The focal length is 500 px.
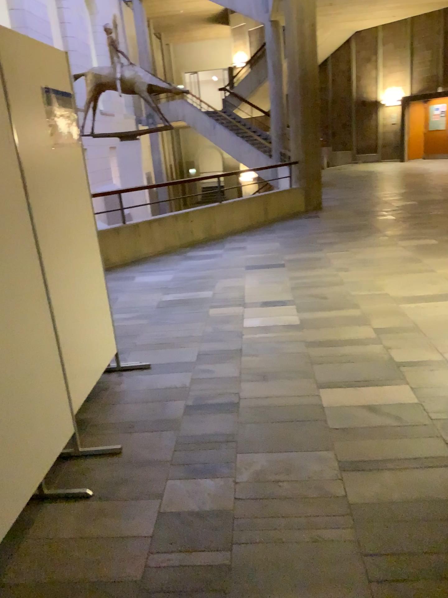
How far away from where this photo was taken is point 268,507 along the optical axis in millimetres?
1968

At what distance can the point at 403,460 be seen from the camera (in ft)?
7.09

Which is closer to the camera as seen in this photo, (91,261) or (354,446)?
(354,446)

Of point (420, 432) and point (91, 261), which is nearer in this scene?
point (420, 432)

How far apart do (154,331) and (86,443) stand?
154 cm

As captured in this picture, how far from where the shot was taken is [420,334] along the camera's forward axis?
3.43 m

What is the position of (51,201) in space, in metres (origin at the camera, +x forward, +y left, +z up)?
(2.46, 0.85, 0.45)

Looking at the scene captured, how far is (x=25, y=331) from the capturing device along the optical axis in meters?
2.02

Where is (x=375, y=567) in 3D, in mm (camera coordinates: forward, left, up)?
(1646, -506, -911)

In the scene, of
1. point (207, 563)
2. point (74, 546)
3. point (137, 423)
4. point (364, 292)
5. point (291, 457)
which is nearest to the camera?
point (207, 563)

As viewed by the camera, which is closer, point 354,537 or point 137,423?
point 354,537

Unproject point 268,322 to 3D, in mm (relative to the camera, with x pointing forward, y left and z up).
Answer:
(3908, -357, -235)

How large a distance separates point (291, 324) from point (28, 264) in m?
2.23

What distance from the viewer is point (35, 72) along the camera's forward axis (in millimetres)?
2355

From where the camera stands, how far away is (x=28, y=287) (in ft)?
6.76

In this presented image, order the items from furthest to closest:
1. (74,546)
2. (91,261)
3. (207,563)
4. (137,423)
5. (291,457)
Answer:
1. (91,261)
2. (137,423)
3. (291,457)
4. (74,546)
5. (207,563)

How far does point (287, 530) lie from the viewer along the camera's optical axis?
1.84 m

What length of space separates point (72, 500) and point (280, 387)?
4.25 ft

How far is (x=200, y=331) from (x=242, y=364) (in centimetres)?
71

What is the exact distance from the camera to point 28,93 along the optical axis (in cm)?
226

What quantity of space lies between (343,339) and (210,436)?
142cm

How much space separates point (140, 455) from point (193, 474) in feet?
1.02

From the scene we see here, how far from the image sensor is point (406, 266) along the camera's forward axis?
4930 millimetres
